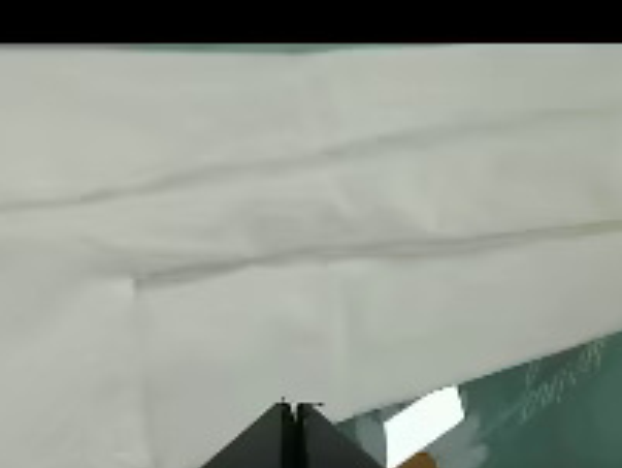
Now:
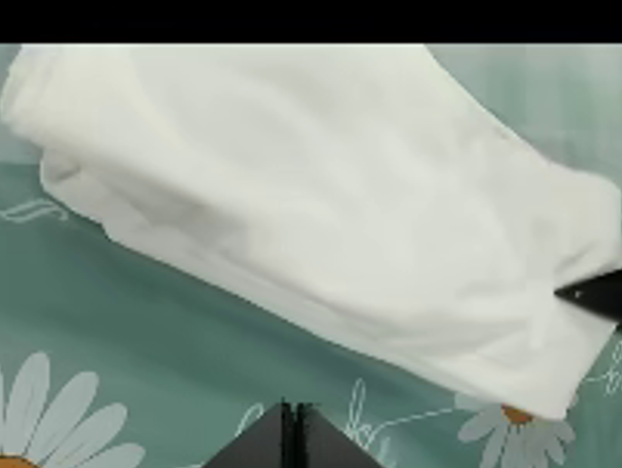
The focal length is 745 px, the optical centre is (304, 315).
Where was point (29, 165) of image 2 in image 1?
out of view
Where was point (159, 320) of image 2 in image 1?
out of view
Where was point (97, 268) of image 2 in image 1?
out of view
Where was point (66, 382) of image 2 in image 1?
out of view
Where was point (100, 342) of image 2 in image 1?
out of view
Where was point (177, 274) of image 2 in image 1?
out of view
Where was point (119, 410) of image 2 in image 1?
out of view
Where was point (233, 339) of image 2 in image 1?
out of view
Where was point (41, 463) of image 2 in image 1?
out of view
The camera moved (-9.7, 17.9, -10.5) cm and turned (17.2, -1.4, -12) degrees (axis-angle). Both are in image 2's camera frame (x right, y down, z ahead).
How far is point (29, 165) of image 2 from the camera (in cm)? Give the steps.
Match in image 1: out of view, so can't triangulate
Estimated depth: about 29.8 cm
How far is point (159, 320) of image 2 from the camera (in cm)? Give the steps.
Match in image 1: out of view, so can't triangulate
Estimated depth: about 32.6 cm
